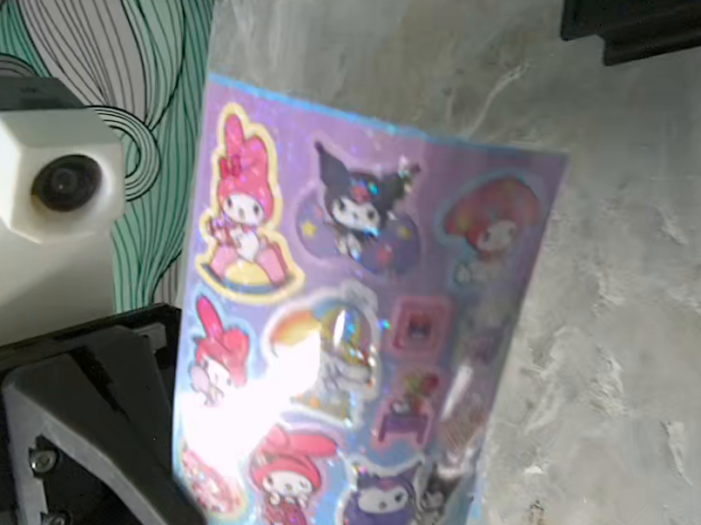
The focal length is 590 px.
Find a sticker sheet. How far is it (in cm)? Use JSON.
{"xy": [363, 244], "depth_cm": 10.2}
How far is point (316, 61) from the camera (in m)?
0.538
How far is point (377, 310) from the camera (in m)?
0.107
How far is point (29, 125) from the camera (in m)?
0.177
